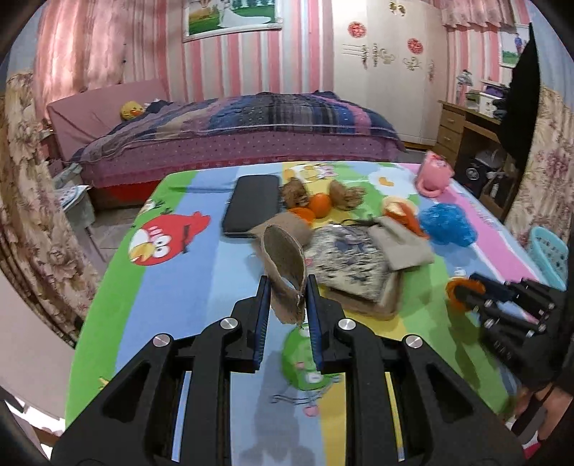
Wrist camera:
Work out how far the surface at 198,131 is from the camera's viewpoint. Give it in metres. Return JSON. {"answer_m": 0.995}
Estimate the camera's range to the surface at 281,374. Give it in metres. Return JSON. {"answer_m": 0.152}
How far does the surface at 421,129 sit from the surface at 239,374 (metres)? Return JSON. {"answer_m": 3.043}
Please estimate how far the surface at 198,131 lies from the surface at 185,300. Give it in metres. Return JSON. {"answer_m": 1.035}
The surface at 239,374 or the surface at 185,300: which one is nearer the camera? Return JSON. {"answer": "surface at 239,374"}
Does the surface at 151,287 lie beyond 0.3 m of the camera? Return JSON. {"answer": false}
